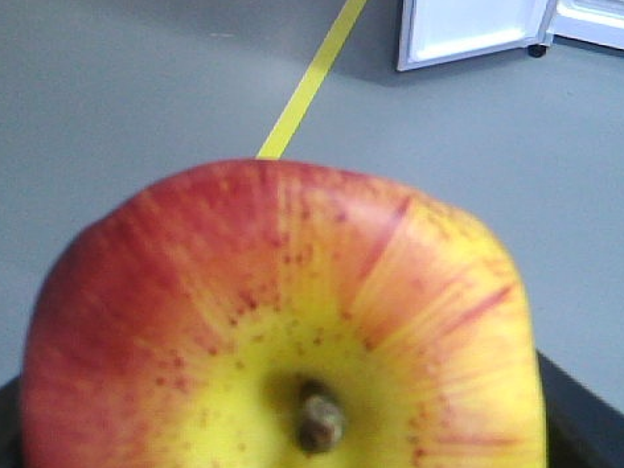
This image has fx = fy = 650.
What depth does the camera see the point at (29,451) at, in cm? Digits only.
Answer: 8.4
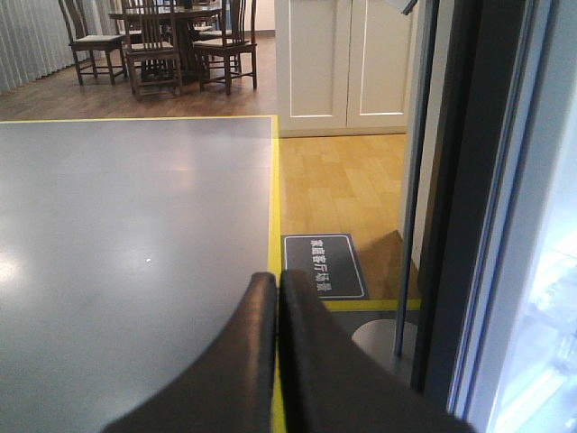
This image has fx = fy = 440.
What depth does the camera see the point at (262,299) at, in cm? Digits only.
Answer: 10.0
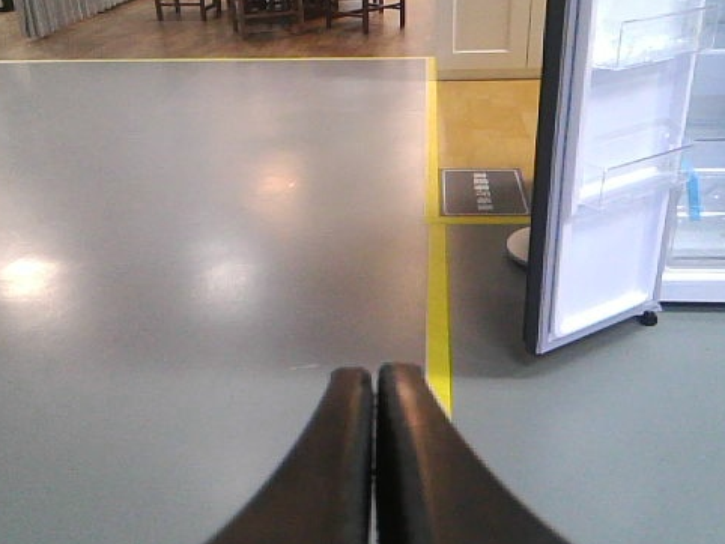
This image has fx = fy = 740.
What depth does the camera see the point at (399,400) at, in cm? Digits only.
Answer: 10.5
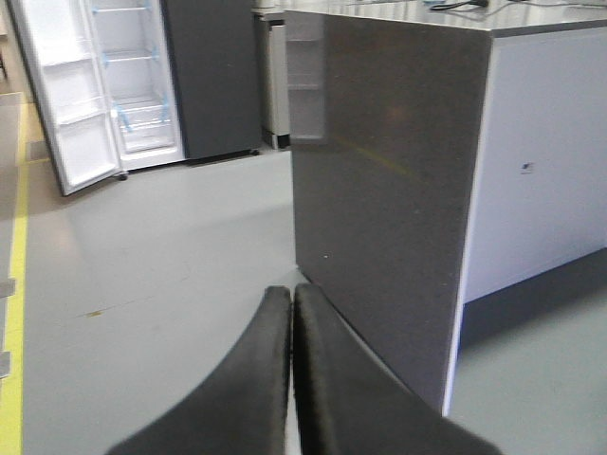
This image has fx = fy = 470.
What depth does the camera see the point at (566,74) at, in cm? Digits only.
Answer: 123.2
